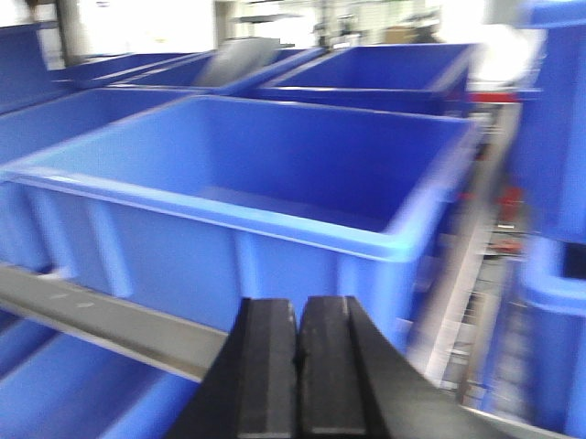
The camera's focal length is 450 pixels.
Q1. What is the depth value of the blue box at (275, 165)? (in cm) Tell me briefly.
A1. About 74 cm.

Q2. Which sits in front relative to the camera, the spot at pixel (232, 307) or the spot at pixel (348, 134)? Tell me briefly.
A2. The spot at pixel (232, 307), I think.

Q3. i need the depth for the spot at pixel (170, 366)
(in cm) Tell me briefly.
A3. 54 cm from the camera.

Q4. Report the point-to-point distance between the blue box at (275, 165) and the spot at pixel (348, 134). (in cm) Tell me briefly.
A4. 14 cm or so.

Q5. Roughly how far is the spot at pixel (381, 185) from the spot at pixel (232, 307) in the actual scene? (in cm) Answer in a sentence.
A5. The distance is about 30 cm.

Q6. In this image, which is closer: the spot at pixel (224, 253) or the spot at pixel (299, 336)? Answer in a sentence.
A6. That's the spot at pixel (299, 336).

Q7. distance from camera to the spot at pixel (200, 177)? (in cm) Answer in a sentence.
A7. The spot at pixel (200, 177) sits about 80 cm away.

